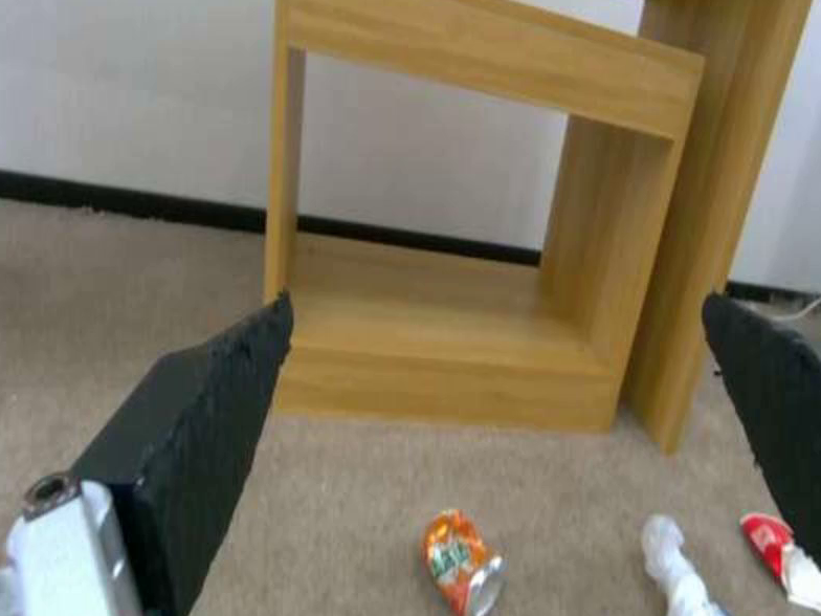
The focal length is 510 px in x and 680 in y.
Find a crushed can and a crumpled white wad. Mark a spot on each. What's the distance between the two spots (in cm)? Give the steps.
Crushed can: at (465, 577), depth ≈ 55.3 cm
Crumpled white wad: at (678, 584), depth ≈ 58.5 cm
Difference across the image ≈ 24.6 cm
Depth difference = 58.5 - 55.3 = 3.2 cm
Distance = sqrt(difference across the image^2 + depth difference^2) = sqrt(24.6^2 + 3.2^2) = 24.8 cm
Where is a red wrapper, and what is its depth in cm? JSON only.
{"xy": [783, 563], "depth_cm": 67.5}
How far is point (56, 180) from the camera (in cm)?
110.6
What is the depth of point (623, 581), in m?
0.642
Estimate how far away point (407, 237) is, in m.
1.311
